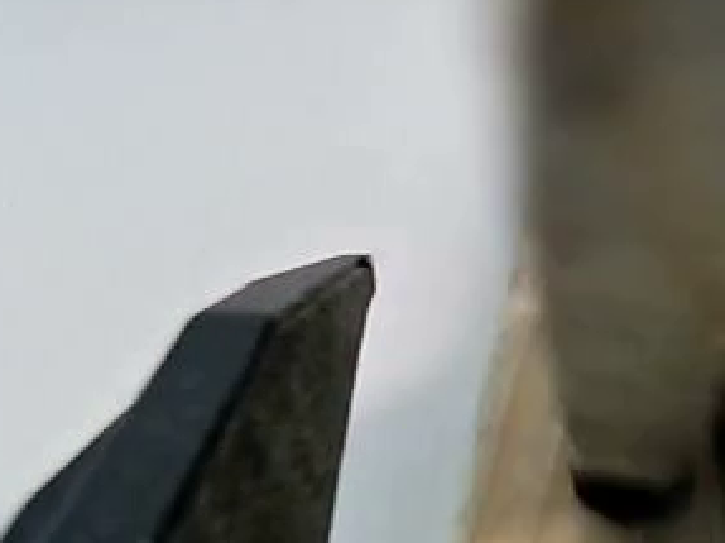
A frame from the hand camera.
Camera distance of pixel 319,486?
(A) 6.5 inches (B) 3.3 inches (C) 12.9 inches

B

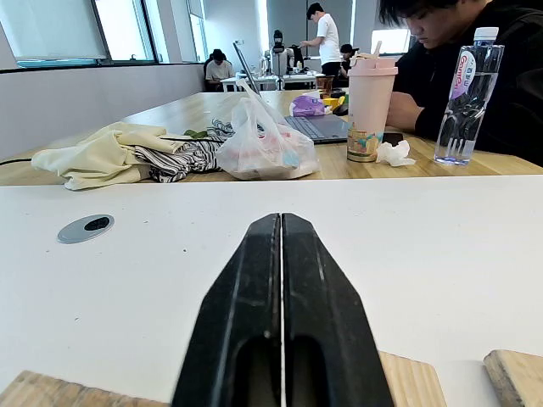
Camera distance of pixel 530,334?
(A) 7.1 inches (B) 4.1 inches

A

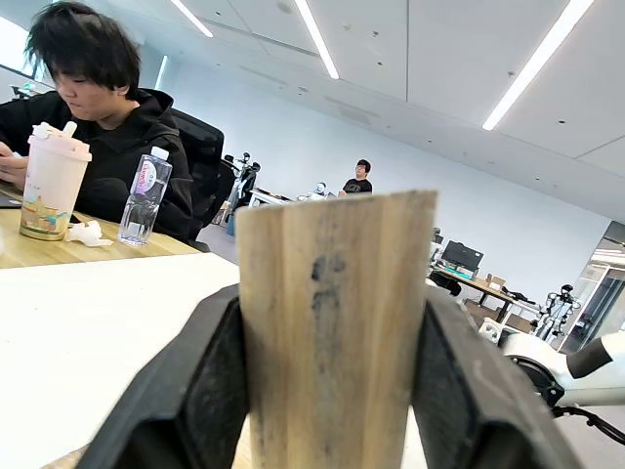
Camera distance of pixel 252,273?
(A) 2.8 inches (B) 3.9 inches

A

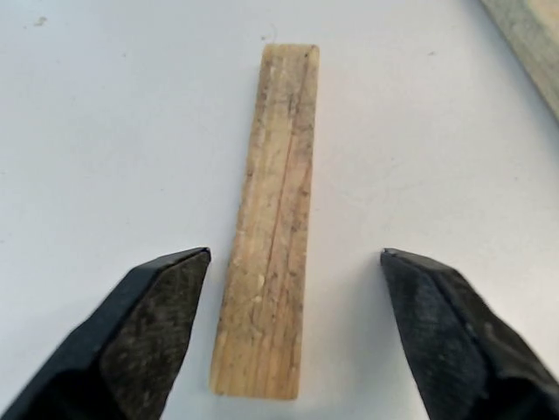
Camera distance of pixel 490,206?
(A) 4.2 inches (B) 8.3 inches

A

